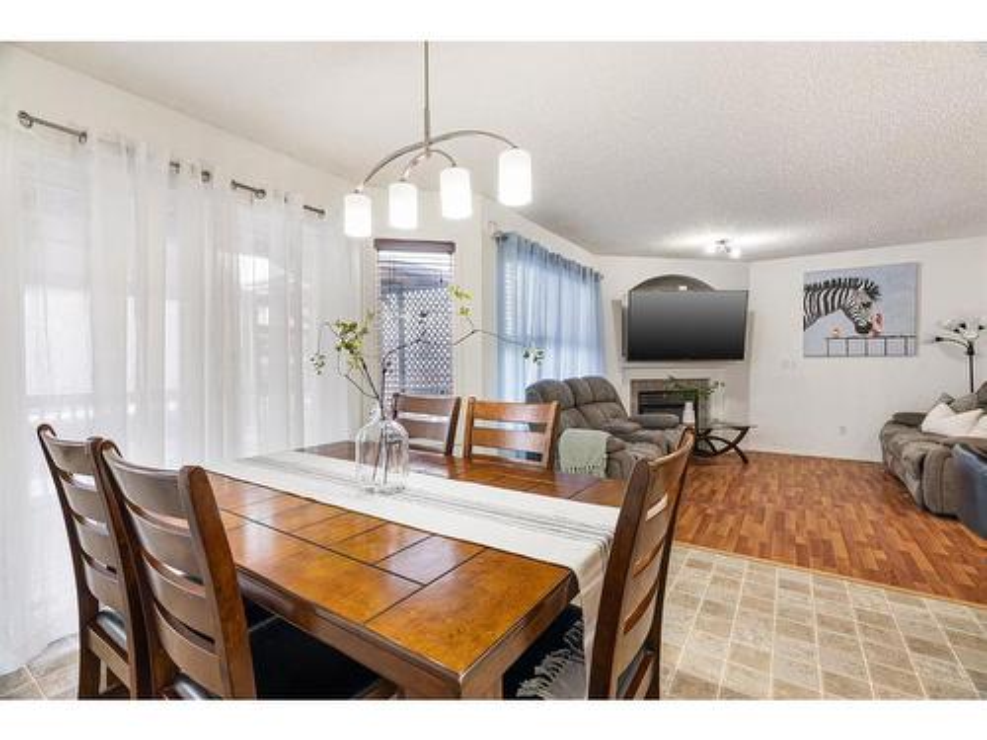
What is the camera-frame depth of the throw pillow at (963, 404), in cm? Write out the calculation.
Edges: (951, 405), (978, 400)
True size across the line of sight: about 24.7 cm
Size in the image = sqrt((978 - 951)^2 + (405 - 400)^2) = 27 px
Focal length: about 470 px
Depth = focal length * true size / size in the image = 470 * 24.7 / 27 = 430.0 cm
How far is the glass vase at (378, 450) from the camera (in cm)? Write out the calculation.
Edges: (382, 408), (381, 493)
True size across the line of sight: about 27.3 cm
Size in the image = sqrt((382 - 381)^2 + (493 - 408)^2) = 85 px
Depth = focal length * true size / size in the image = 470 * 27.3 / 85 = 151.0 cm
